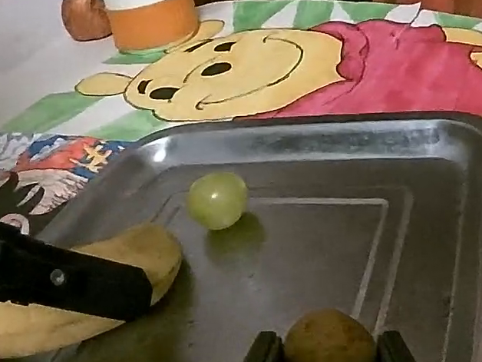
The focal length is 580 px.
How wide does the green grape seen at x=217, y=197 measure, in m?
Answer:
0.027 metres
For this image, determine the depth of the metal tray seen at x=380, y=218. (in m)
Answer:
0.232 metres
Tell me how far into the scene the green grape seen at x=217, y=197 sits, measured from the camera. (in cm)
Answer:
23.7 centimetres
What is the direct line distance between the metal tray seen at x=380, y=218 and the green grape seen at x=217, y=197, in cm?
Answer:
6.8 centimetres
